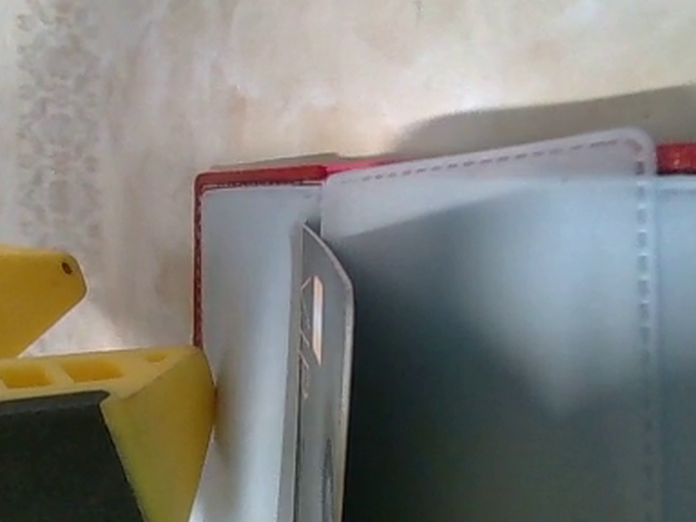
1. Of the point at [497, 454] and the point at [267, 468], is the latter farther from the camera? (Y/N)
Y
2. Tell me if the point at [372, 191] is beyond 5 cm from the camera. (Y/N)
Y
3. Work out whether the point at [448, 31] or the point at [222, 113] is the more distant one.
the point at [222, 113]
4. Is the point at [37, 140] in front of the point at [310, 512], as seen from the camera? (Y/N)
N
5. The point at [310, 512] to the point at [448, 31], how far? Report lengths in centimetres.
approx. 7.2 cm
